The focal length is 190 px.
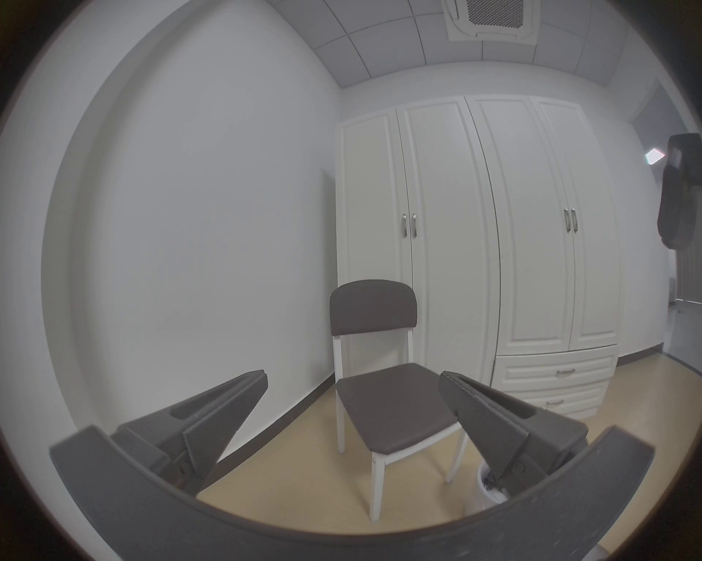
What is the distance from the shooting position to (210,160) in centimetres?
55.4

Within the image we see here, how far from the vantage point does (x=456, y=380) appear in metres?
0.074

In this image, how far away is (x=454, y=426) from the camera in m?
0.428

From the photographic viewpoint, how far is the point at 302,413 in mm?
982

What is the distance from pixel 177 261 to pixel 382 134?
111.8 centimetres

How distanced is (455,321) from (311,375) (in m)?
0.900

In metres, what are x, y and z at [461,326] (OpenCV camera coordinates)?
(0.500, 0.205, 0.768)

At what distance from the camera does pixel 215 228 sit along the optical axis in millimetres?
608

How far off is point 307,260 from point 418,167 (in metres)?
0.803

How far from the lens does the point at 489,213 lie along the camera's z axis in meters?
0.693

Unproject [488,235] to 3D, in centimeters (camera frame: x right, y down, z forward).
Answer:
(60.4, -20.2, 70.3)

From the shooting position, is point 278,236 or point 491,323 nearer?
point 491,323

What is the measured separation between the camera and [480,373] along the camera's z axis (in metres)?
0.724

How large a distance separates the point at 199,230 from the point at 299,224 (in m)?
0.591

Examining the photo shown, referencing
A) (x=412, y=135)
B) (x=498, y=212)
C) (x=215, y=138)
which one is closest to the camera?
(x=215, y=138)

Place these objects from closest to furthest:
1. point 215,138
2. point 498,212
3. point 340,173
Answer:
1. point 215,138
2. point 498,212
3. point 340,173

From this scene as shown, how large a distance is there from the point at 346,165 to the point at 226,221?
705 millimetres

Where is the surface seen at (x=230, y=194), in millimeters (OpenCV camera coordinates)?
(-492, -356, 657)

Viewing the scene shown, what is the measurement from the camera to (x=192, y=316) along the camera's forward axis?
524 millimetres

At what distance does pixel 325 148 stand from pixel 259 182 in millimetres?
845

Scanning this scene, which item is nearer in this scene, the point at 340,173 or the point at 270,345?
the point at 270,345

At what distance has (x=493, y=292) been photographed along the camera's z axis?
0.704 metres
